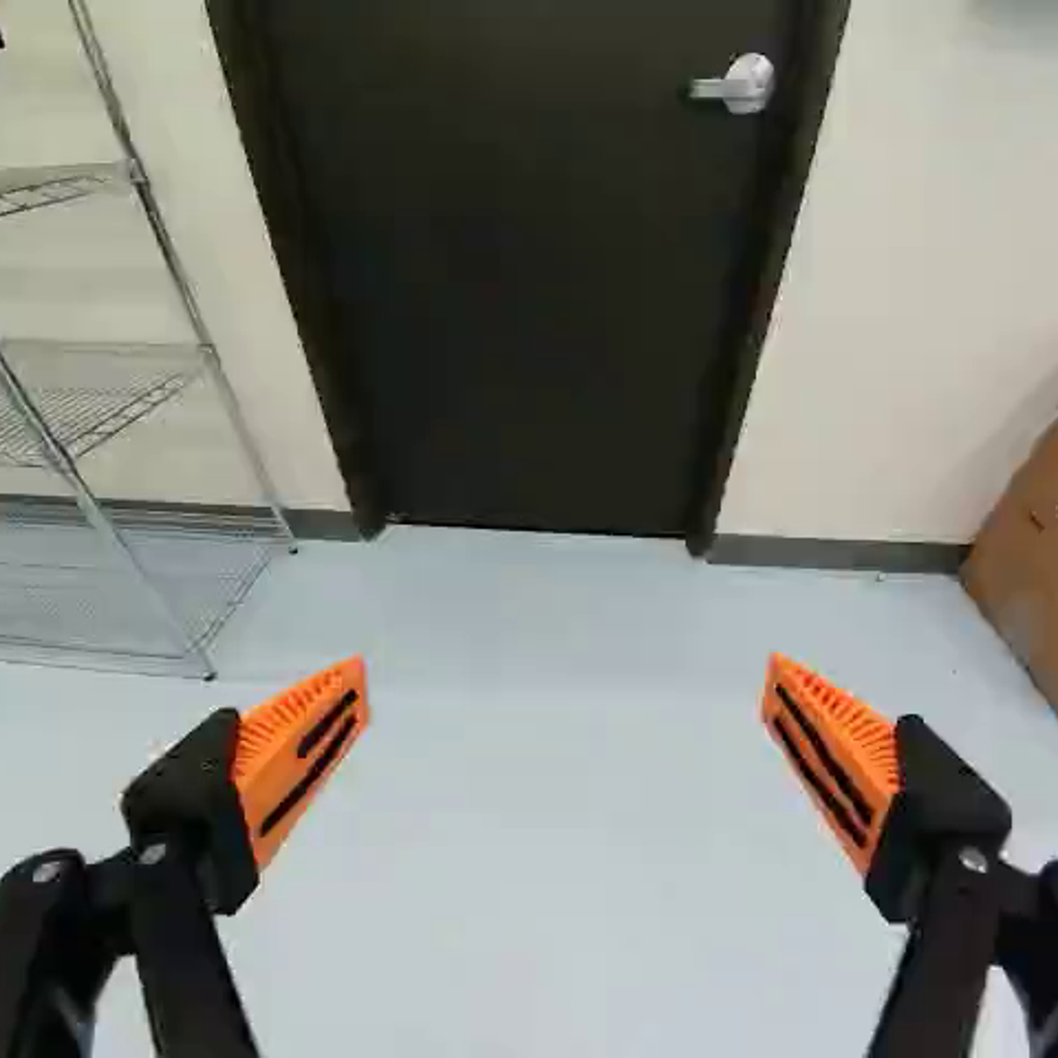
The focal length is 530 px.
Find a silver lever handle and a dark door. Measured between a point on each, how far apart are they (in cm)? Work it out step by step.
Silver lever handle: at (735, 84), depth ≈ 84.1 cm
Dark door: at (516, 265), depth ≈ 106.8 cm
Gap across the image ≈ 41.0 cm
Depth gap = 106.8 - 84.1 = 22.7 cm
Straight-line distance = √(gap across the image² + depth gap²) = √(41.0² + 22.7²) = 46.9 cm
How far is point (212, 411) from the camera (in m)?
1.24
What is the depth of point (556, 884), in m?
0.80
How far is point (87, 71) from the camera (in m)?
0.85
